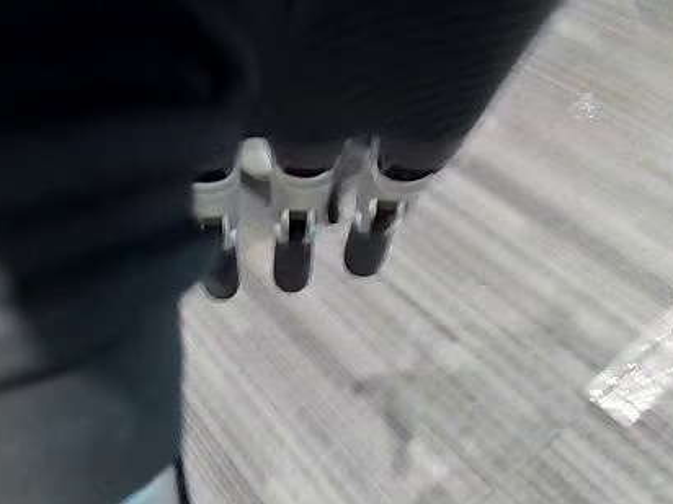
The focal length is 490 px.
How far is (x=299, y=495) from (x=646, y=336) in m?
0.395

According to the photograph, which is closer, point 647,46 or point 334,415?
point 334,415

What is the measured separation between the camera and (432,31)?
0.068 metres

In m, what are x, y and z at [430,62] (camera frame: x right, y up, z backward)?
(0.012, 0.025, -0.072)

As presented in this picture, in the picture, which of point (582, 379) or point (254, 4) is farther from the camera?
point (582, 379)

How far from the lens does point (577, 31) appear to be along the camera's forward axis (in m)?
0.779

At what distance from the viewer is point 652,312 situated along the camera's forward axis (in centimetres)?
56.7

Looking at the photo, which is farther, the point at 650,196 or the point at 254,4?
the point at 650,196

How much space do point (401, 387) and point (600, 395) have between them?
193mm

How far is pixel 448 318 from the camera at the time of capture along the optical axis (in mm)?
593

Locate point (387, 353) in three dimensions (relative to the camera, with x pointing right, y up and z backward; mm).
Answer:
(59, -119, -583)

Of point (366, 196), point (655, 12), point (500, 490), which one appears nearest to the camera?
point (366, 196)

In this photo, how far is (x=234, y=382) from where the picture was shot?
1.945 feet

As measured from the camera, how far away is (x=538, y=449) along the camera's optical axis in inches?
20.08

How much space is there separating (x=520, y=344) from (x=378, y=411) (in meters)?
0.169

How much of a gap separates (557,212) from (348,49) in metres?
0.632

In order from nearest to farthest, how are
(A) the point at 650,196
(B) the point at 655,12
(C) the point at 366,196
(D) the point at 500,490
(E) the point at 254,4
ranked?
(E) the point at 254,4, (C) the point at 366,196, (D) the point at 500,490, (A) the point at 650,196, (B) the point at 655,12

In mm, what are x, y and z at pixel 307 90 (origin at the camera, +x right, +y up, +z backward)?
(-4, 21, -69)

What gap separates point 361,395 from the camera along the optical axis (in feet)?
1.842

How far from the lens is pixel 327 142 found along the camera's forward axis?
3.33 inches

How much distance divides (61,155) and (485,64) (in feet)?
0.192

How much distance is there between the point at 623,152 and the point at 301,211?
25.06 inches

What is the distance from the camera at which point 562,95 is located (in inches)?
28.69
